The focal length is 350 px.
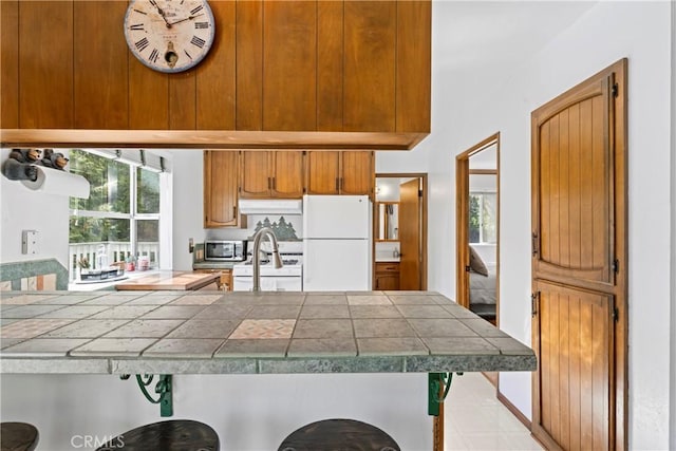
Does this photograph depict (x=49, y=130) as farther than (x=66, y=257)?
No

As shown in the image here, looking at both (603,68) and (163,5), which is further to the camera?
(603,68)

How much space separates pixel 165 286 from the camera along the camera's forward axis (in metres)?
2.45

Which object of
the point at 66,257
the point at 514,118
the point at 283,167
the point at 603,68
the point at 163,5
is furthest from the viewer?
the point at 283,167

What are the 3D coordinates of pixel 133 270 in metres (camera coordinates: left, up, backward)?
(1.87, -0.42, -3.21)

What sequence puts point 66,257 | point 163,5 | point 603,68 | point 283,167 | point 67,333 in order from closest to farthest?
point 67,333 → point 163,5 → point 603,68 → point 66,257 → point 283,167

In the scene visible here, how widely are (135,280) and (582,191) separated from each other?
2.98 meters

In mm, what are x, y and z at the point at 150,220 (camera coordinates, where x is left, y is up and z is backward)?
(1880, 53, -3518)

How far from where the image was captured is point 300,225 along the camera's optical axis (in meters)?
4.42

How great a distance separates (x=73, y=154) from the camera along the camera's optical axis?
2494mm

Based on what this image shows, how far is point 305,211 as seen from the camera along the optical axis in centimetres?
369

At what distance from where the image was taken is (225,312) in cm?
121

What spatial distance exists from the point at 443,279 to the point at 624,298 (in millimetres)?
2574

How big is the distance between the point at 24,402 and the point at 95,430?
0.26 m

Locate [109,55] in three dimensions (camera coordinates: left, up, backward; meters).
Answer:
(0.86, 0.64, -1.31)

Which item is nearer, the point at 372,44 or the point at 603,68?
the point at 372,44

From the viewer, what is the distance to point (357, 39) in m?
1.32

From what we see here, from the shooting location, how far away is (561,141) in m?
1.99

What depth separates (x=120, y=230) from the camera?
3096 millimetres

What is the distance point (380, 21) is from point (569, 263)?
1.59m

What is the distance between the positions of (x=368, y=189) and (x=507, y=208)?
1.67 metres

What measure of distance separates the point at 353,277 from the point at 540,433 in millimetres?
2005

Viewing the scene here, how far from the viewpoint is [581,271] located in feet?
5.97
